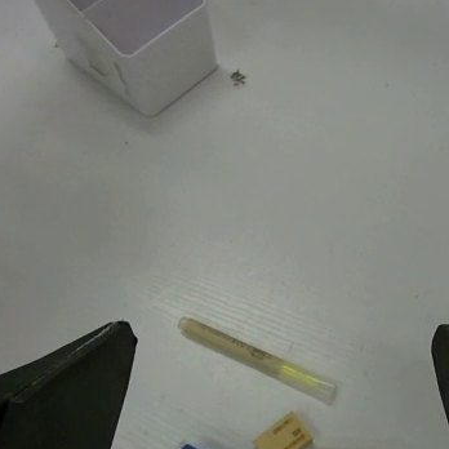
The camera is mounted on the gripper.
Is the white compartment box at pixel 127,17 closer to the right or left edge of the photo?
left
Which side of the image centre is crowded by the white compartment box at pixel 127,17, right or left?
left
